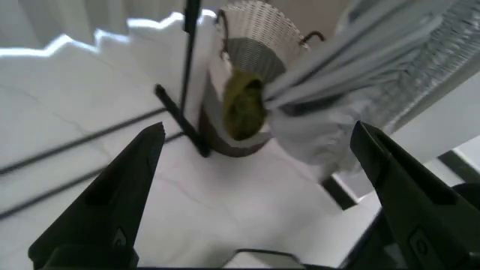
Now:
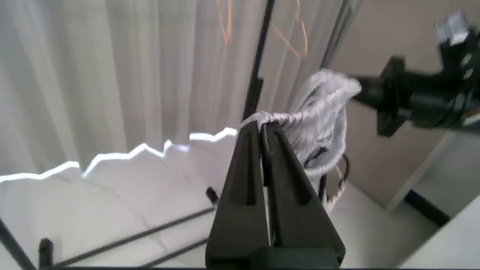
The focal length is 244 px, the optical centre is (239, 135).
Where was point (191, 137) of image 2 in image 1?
[131, 24]
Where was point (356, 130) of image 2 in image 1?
[327, 15]
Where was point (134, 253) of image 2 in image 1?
[73, 163]
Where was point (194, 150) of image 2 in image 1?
[135, 40]
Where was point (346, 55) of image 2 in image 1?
out of view
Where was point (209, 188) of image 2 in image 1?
[158, 86]
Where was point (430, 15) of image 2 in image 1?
out of view
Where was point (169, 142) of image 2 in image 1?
[100, 31]
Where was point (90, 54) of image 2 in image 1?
out of view
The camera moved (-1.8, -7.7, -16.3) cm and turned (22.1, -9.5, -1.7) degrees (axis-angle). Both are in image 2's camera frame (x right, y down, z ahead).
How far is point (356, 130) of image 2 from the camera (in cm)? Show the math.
In image 1: (327, 15)
Lens distortion: small
Corrected for the turn = (327, 15) rotated by (-22.1, 9.5, 1.7) degrees = (366, 116)
Shift in y = 116 - 130 = -14 px
Pixels from centre = 116 - 135 = -19 px
Depth = (focal length * move down - pixels from centre * move ahead) / shift = (244 * (-7.7) - (-19) * (-16.3)) / (-14) = (-1878.8 - 309.7) / (-14) = -2188.5 / (-14) = 156.3 cm
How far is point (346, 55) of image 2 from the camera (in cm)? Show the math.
In image 1: out of view, so can't triangulate
Estimated depth ~ 155.5 cm
